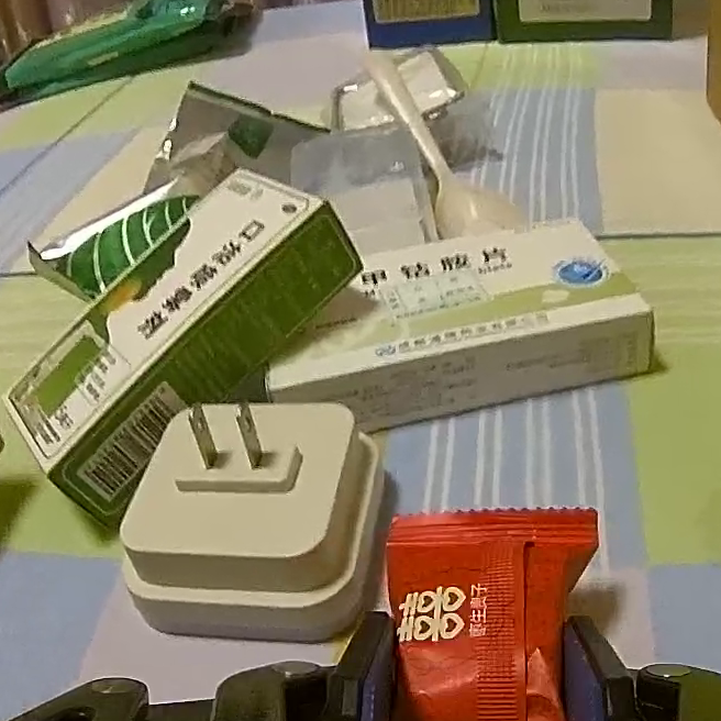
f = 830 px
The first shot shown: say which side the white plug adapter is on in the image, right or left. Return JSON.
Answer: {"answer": "left"}
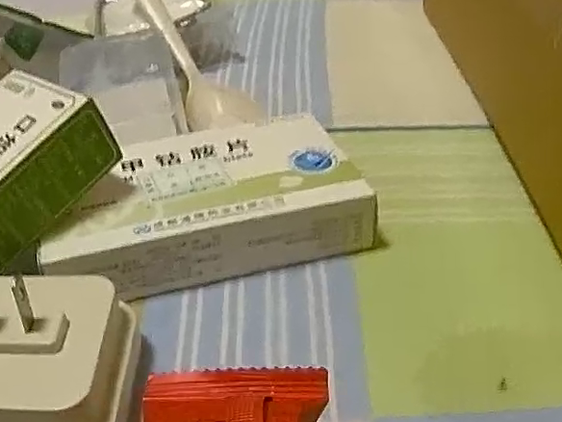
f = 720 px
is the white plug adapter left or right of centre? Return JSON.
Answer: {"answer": "left"}
